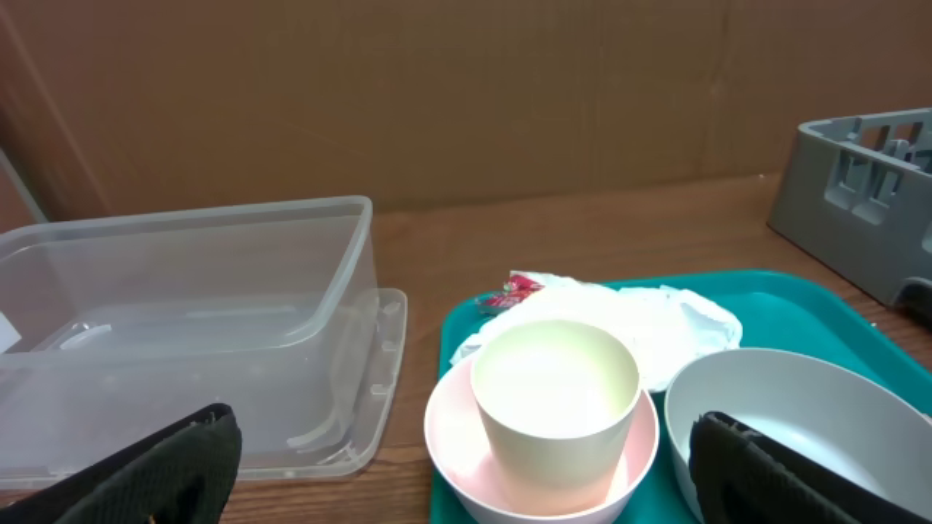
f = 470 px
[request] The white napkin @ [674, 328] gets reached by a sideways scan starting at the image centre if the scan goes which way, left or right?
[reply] right
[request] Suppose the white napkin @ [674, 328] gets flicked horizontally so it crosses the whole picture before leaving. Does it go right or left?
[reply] left
